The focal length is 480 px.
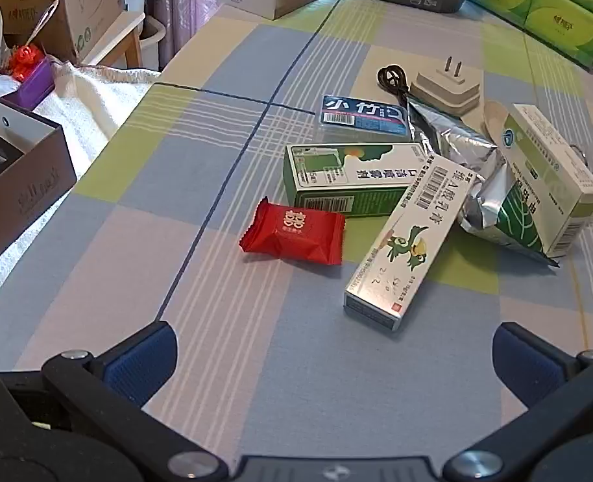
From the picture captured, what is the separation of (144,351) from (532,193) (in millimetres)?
345

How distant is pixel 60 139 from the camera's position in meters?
0.678

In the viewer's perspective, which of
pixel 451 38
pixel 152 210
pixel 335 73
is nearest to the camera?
pixel 152 210

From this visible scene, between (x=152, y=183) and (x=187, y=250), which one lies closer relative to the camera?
(x=187, y=250)

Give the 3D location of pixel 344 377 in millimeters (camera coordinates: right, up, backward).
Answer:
(28, -82, -282)

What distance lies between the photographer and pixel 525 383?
10.9 cm

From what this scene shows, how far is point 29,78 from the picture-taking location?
86.4cm

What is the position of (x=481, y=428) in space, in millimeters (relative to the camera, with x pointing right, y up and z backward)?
(108, -114, -260)

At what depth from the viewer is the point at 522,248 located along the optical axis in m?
0.325

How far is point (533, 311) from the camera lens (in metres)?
0.319

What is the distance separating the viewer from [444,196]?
31.9 centimetres

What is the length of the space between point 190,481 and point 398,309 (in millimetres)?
236

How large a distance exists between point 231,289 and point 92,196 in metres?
0.147

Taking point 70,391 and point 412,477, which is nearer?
point 412,477

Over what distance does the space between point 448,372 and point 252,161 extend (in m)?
0.233

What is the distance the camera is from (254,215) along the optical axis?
36.6cm

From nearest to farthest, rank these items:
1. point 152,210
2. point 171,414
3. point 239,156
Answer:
1. point 171,414
2. point 152,210
3. point 239,156

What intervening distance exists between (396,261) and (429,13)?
516mm

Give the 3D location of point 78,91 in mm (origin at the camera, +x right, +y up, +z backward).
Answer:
(-474, 313, -934)

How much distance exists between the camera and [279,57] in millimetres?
525

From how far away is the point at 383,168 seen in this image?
36.7cm

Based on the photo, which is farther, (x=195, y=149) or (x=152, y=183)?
(x=195, y=149)

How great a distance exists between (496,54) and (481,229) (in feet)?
1.275
